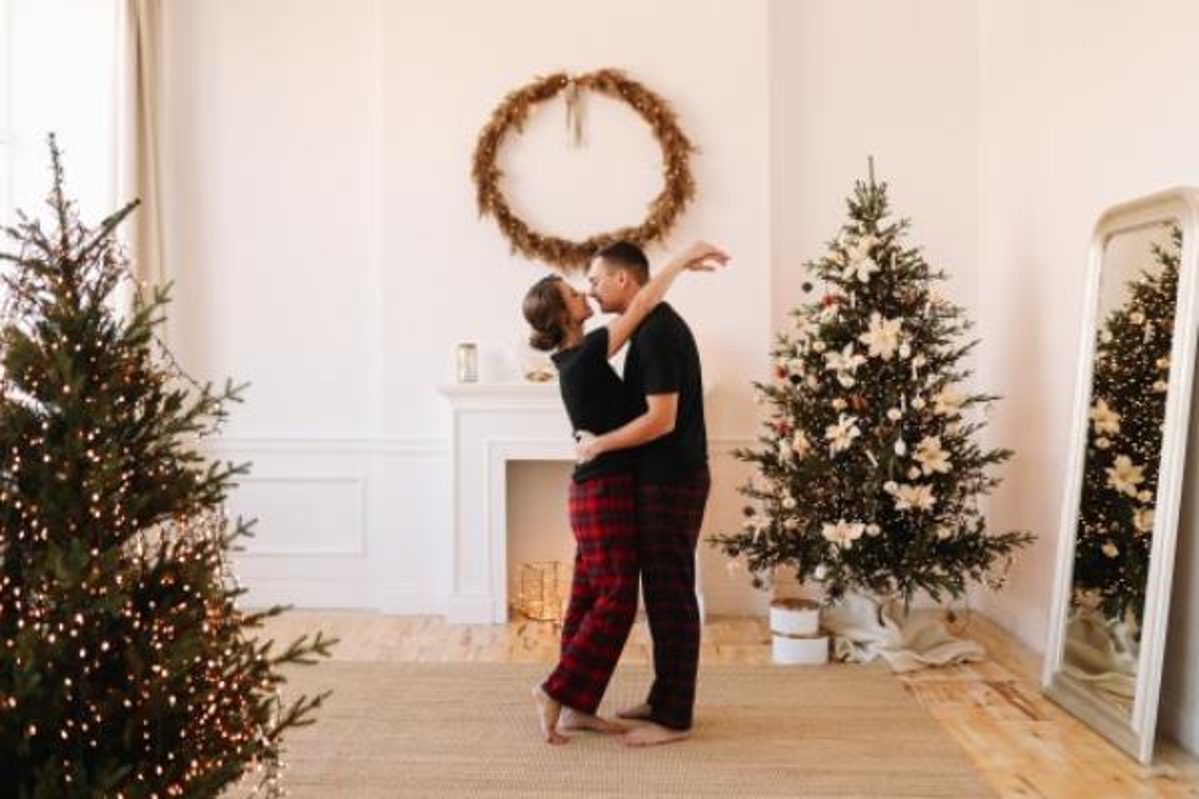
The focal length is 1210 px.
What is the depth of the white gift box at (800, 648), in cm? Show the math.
Edges: (770, 650), (829, 650)
True size: about 23.1 cm
Size in pixels = 829 - 770 = 59 px
Depth = focal length * true size / size in pixels = 1210 * 23.1 / 59 = 473.7 cm
